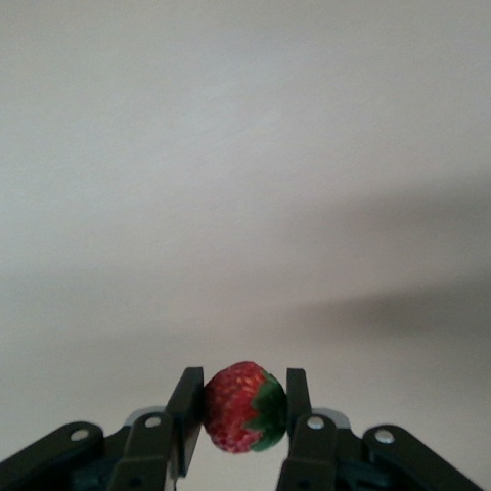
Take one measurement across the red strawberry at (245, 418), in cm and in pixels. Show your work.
Real span ~ 3.5 cm
Opposite edges: (245, 361), (245, 452)
Span in pixels = 452 - 361 = 91 px
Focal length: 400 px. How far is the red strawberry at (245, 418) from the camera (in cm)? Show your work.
Depth = focal length * real span / span in pixels = 400 * 3.5 / 91 = 15.4 cm
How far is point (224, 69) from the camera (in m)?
0.261
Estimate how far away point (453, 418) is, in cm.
28.7
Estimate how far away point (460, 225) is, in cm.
25.7
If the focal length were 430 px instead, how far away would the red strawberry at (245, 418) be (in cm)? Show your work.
Depth = focal length * real span / span in pixels = 430 * 3.5 / 91 = 16.5 cm
